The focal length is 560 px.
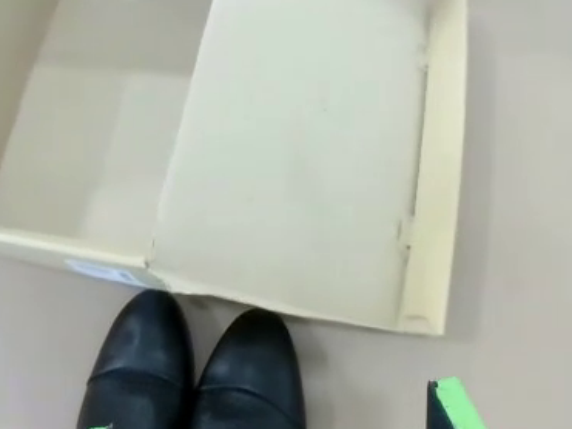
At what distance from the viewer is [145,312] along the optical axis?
0.416 m

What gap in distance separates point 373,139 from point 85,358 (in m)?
0.303

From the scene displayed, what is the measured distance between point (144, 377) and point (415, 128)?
311 mm

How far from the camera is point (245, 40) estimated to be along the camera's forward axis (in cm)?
39.7

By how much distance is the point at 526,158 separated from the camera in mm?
479

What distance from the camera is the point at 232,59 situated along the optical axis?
0.390 meters

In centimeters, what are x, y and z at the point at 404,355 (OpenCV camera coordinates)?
(9.7, 11.2, 43.3)

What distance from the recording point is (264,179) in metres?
0.393

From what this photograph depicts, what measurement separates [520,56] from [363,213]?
246 mm

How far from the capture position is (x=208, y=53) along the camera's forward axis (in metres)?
0.381

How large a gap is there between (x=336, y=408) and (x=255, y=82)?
0.846 feet

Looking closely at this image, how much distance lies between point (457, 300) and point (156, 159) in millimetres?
285

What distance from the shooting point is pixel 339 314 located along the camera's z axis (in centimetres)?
41.5

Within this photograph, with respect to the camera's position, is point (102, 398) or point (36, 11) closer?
point (102, 398)

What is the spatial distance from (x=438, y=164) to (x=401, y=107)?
2.46 inches

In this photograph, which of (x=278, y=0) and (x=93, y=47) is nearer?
(x=278, y=0)

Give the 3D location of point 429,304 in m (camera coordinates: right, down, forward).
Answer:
(0.112, 0.068, 0.417)

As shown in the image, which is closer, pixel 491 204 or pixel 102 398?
pixel 102 398

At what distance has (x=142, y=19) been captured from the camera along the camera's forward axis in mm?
525

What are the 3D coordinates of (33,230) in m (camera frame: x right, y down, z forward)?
(-0.227, 0.012, 0.466)

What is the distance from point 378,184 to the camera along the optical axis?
450 millimetres
